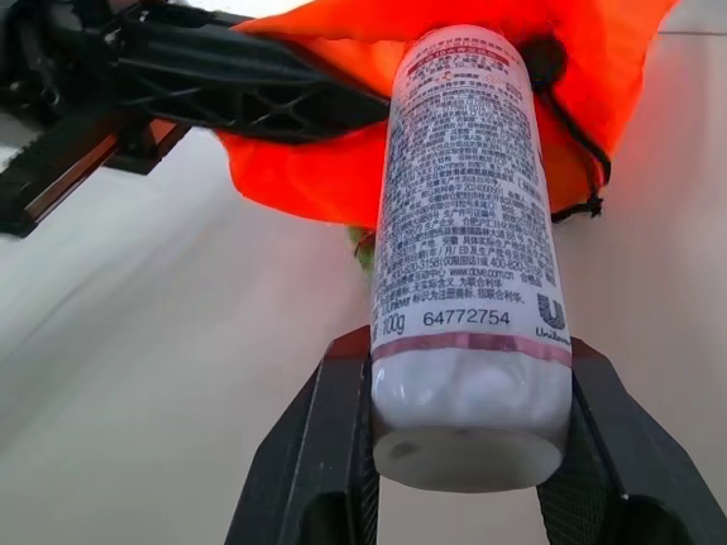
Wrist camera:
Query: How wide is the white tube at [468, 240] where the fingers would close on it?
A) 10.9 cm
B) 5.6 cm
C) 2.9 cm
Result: C
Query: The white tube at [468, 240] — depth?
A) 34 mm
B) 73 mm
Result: B
